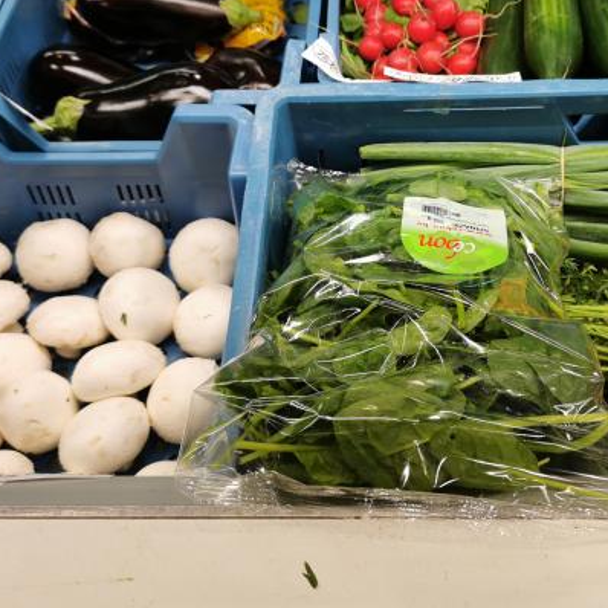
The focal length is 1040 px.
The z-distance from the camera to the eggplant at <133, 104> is 80.0 centimetres.
